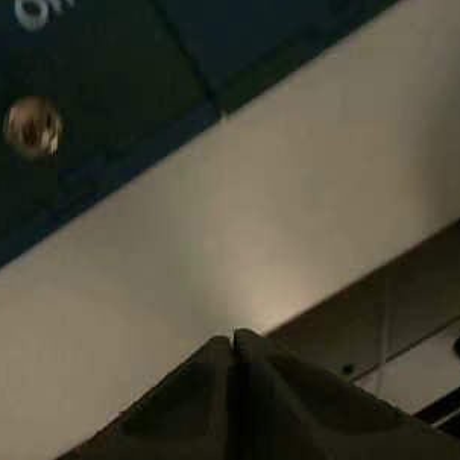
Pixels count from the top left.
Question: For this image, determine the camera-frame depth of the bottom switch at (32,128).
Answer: The camera is separated from the bottom switch at (32,128) by 193 mm.

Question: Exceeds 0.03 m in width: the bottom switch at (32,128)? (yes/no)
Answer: no

